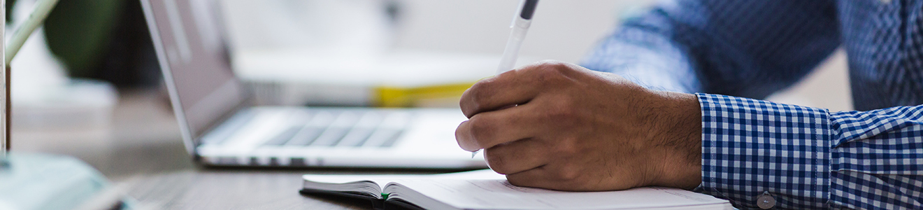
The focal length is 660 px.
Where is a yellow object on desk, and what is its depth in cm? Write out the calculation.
Position in the image: (418, 94)
Opposite edges: (372, 99), (473, 84)
Span in pixels = sqrt((473 - 372)**2 + (99 - 84)**2) = 102 px
True span ~ 10.6 cm
Distance = focal length * true span / span in pixels = 660 * 10.6 / 102 = 68.6 cm
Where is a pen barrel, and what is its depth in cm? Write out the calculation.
Position in the image: (513, 45)
Opposite edges: (501, 73), (524, 19)
Span in pixels = sqrt((524 - 501)**2 + (73 - 19)**2) = 59 px
True span ~ 3.0 cm
Distance = focal length * true span / span in pixels = 660 * 3.0 / 59 = 33.6 cm
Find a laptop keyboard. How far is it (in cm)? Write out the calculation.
Position in the image: (345, 129)
Opposite edges: (265, 143), (409, 121)
Span in pixels = sqrt((409 - 265)**2 + (143 - 121)**2) = 146 px
True span ~ 11.3 cm
Distance = focal length * true span / span in pixels = 660 * 11.3 / 146 = 51.1 cm
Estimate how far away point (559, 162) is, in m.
0.301
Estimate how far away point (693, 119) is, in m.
0.323
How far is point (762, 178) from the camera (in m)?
0.315
